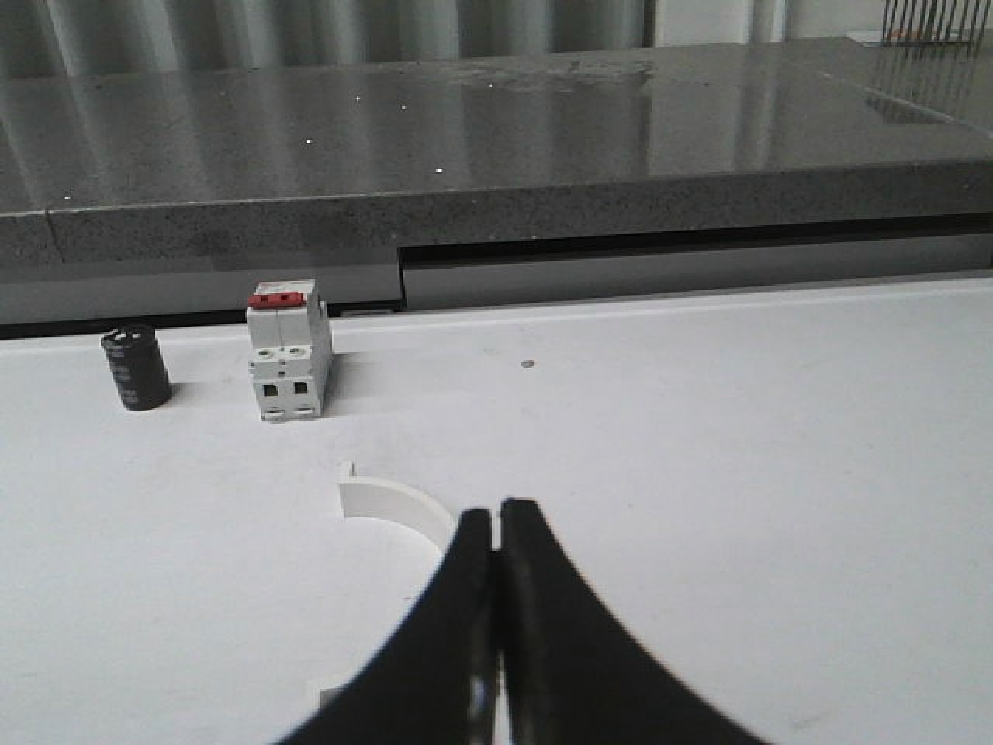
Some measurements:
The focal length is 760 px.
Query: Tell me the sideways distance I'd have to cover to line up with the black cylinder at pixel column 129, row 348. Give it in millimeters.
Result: 222 left
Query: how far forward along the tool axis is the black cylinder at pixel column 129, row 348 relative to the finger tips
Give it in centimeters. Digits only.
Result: 33.2
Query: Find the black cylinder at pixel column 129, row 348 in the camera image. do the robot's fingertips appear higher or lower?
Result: lower
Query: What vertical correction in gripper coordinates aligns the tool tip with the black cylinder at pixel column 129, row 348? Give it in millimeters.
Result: 87 down
